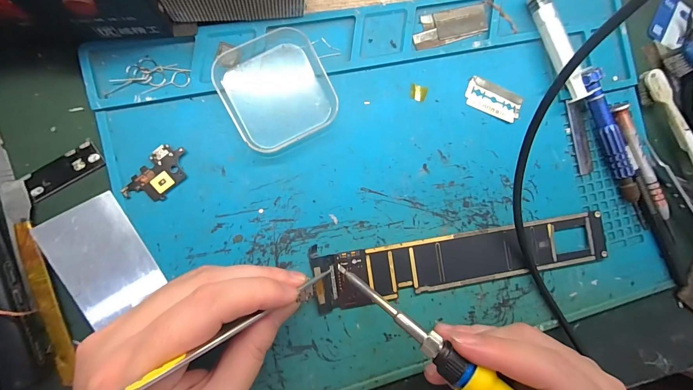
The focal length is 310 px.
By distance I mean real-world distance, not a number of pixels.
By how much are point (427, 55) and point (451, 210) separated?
10.9 centimetres

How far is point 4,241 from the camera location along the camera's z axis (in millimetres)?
173

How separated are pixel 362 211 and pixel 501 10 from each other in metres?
0.18

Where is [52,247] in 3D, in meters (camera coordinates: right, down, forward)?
(-0.167, 0.030, 0.177)

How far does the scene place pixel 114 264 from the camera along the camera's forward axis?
182 mm

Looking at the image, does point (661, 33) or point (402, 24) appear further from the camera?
point (661, 33)

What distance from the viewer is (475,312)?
21.9 centimetres

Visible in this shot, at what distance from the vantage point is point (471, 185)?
22.3 centimetres

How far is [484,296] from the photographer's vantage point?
8.69 inches

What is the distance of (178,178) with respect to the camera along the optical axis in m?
0.19

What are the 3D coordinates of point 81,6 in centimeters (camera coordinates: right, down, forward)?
(-12.4, -8.9, 14.7)

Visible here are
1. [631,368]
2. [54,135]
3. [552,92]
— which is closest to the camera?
[552,92]

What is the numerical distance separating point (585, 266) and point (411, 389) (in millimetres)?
156

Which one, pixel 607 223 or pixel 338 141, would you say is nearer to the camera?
pixel 338 141

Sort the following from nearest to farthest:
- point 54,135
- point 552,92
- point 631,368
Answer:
point 552,92 → point 54,135 → point 631,368

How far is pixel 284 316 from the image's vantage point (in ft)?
0.55

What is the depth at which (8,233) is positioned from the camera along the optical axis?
175 mm

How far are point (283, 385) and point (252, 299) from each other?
0.288 ft

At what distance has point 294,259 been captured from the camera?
0.664ft

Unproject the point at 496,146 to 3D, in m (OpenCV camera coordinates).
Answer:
(0.109, -0.035, 0.227)

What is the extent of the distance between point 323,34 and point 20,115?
0.19m

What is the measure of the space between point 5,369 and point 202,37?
21.7 centimetres

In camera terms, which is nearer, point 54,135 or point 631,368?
point 54,135
